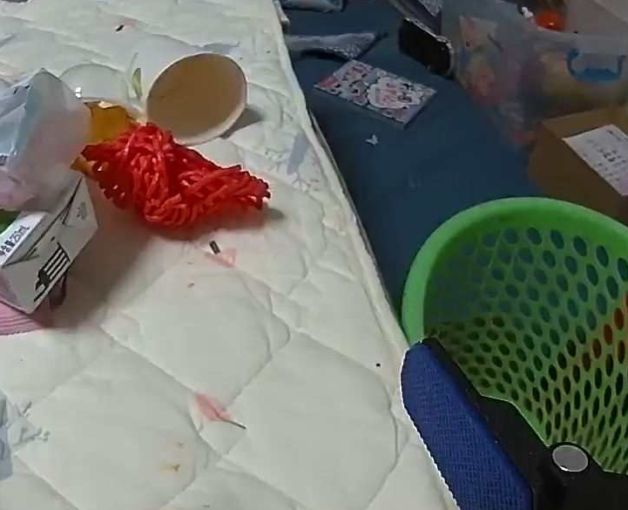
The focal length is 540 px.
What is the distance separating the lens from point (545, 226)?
420mm

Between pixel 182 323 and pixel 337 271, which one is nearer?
pixel 182 323

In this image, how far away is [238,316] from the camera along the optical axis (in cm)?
26.8

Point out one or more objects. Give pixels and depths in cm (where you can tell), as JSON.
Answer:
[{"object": "green basket", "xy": [573, 327], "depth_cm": 46.1}, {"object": "paper cup", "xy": [199, 96], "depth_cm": 35.2}, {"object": "cardboard box", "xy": [608, 157], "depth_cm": 87.2}, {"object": "clear storage bin", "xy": [547, 57]}]

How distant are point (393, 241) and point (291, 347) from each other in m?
0.523

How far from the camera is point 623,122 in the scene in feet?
3.057

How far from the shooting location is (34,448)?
7.92 inches

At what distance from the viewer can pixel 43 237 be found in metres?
0.223

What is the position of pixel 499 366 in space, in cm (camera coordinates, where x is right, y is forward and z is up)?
(19.4, 52.3, -11.5)

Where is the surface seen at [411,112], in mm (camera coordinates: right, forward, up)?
(196, 1008, 268)

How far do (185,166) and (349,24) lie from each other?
1190 mm

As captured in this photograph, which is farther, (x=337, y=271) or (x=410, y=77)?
(x=410, y=77)

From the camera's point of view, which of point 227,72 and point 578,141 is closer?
point 227,72

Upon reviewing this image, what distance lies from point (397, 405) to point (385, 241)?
0.530 meters

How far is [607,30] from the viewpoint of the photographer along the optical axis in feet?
3.059

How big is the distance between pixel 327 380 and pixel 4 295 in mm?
158

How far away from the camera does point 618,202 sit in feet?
2.399

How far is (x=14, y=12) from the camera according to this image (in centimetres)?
53.3
